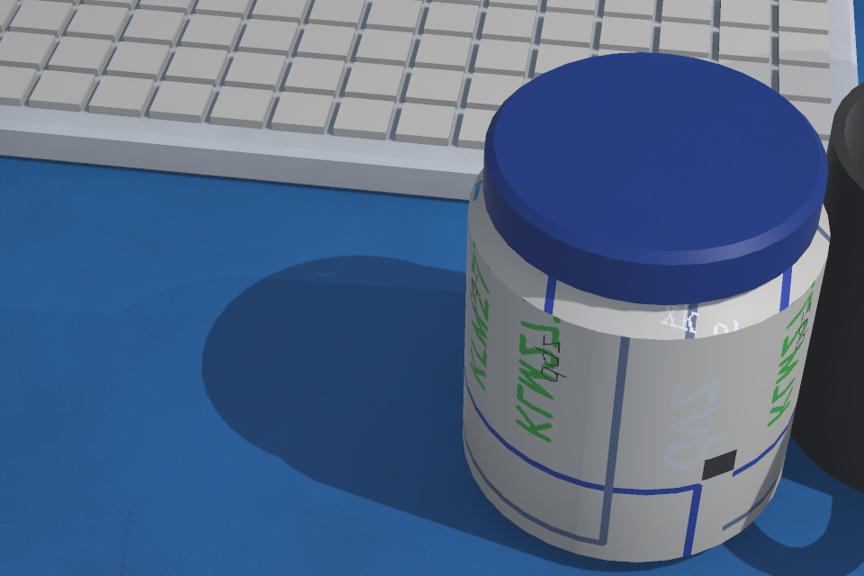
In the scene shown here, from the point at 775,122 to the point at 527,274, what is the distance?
67 mm

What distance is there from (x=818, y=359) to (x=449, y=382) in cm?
9.9

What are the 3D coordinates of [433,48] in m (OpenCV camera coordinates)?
(0.000, -0.077, 0.549)

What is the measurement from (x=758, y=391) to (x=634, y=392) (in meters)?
0.030

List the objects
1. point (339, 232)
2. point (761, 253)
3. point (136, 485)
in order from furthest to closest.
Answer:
1. point (339, 232)
2. point (136, 485)
3. point (761, 253)

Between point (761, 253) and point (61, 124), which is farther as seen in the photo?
point (61, 124)

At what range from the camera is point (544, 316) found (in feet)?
1.203

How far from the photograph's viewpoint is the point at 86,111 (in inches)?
20.79

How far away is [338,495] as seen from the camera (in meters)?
0.432

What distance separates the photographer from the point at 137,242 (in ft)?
1.653

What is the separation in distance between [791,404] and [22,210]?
0.790 feet

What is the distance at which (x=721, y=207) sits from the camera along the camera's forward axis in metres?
0.361

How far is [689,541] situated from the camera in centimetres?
40.7

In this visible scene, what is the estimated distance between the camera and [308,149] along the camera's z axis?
51.4cm

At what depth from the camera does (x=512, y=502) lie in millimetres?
414

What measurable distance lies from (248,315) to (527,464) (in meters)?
0.114

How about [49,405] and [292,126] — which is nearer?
[49,405]

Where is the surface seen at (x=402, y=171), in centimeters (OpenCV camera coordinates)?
(-0.9, -3.5, 51.2)

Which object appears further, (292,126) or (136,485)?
(292,126)

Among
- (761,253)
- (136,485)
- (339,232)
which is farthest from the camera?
(339,232)

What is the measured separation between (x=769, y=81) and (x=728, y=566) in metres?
0.186

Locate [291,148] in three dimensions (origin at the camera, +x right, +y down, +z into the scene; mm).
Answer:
(-42, -42, 515)

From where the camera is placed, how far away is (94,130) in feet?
1.711
